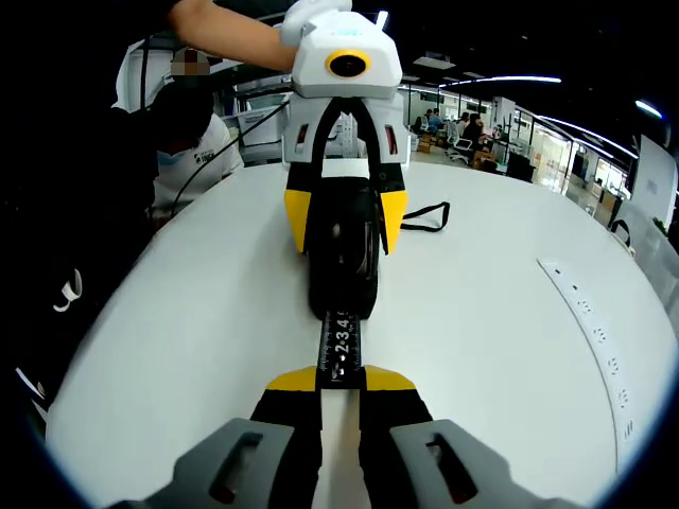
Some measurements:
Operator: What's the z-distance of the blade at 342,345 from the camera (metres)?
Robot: 0.13
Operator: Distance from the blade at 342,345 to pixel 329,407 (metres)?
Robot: 0.04
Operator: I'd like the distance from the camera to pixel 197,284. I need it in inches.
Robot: 7
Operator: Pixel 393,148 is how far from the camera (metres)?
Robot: 0.15
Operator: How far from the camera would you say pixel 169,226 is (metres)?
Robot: 0.30
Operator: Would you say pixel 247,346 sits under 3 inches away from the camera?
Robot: no
